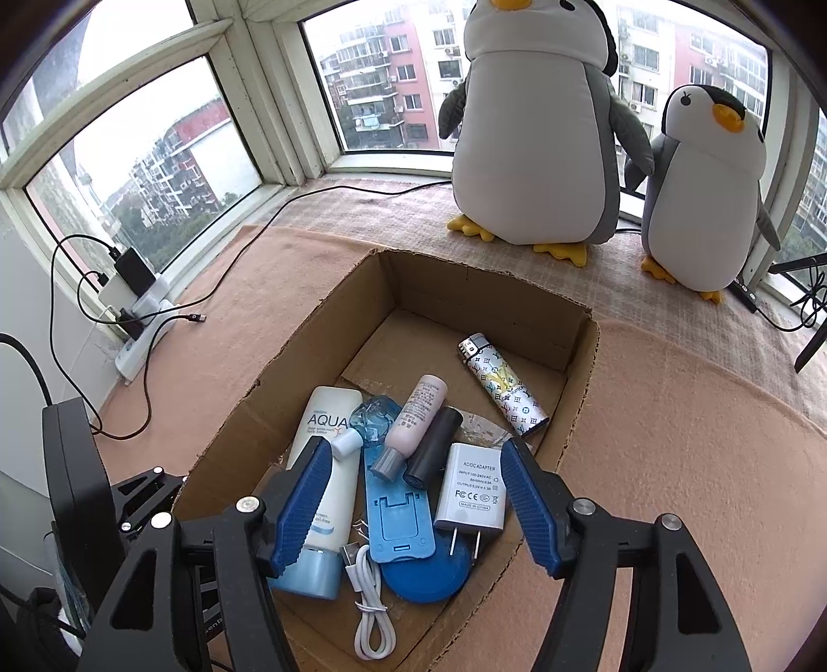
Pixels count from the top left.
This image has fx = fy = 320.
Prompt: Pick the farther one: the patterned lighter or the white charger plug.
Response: The patterned lighter

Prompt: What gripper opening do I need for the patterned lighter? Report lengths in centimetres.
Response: 2.2 cm

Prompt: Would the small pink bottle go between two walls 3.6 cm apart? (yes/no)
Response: Yes

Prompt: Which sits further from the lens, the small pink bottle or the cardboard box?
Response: The cardboard box

